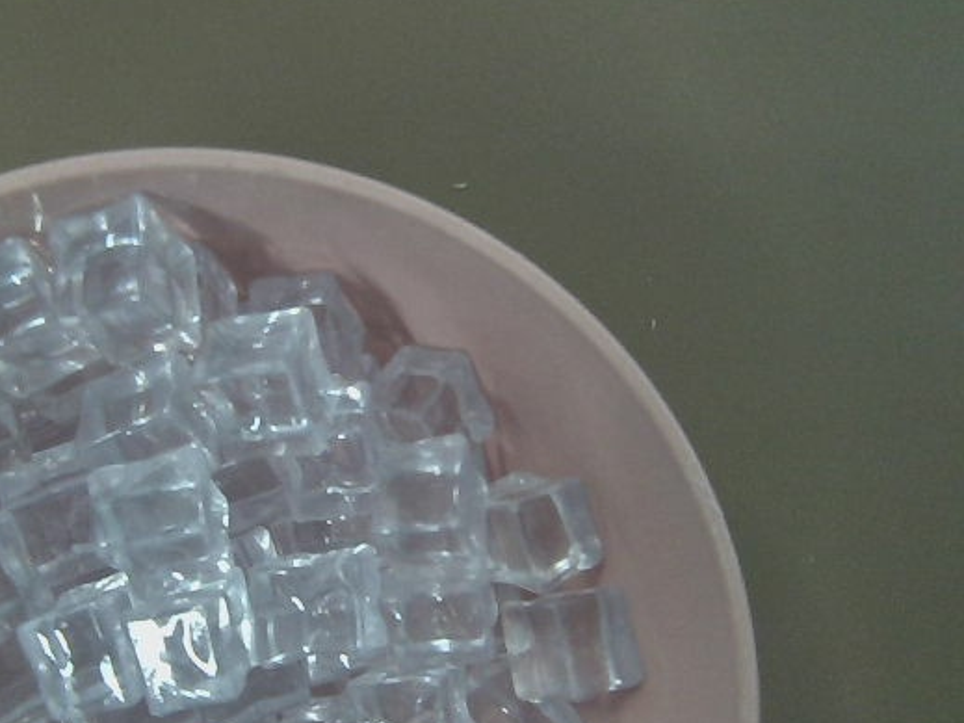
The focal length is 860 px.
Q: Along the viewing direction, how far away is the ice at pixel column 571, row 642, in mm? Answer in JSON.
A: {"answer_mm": 195}
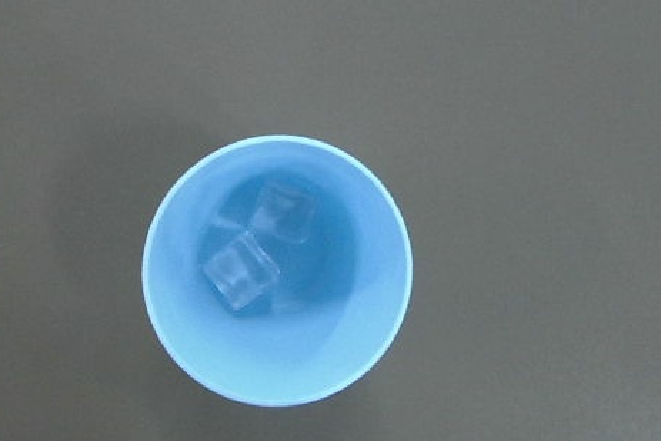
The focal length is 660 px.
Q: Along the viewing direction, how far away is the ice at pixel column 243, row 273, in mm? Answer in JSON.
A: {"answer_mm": 262}
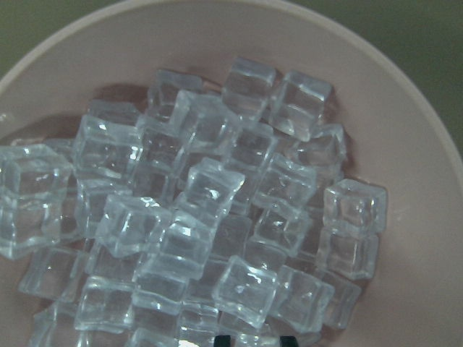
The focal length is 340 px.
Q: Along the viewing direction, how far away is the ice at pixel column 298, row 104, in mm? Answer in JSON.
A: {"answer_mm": 158}
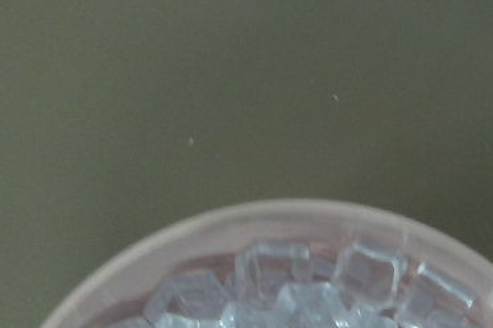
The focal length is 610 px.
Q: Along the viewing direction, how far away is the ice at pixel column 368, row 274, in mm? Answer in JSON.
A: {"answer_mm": 227}
